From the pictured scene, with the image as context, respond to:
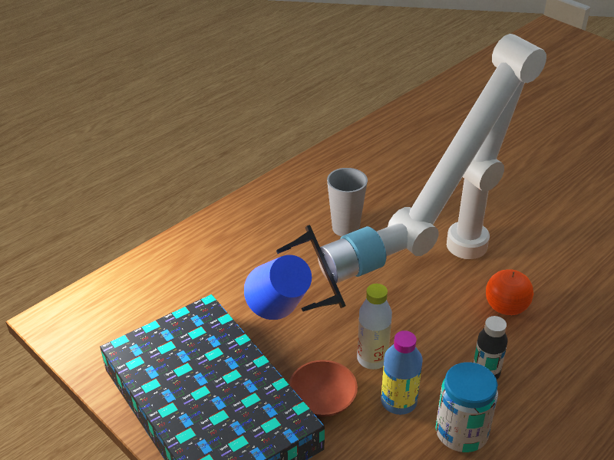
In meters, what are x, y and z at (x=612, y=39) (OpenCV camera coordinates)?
(1.290, -0.804, 3.537)

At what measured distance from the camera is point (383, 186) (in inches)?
64.04

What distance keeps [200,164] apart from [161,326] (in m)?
1.658

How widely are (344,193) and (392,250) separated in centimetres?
18.8

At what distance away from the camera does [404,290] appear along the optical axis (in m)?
1.410

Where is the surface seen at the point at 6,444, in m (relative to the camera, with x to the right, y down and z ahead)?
(-0.726, 0.518, 2.026)

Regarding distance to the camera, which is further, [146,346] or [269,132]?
[269,132]

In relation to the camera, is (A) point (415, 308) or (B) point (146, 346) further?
(A) point (415, 308)

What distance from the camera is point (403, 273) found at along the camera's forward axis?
144.2 cm

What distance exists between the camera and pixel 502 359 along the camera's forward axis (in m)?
1.237

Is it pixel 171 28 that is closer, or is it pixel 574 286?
pixel 574 286

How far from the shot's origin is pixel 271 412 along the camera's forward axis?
3.783 feet

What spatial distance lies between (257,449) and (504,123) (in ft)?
2.057

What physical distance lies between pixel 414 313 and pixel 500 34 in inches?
98.20

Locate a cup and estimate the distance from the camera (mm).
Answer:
(277, 287), 1176 mm

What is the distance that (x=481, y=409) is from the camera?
1.105 m

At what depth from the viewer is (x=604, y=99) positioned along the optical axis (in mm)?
1860

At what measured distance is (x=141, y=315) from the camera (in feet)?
4.500
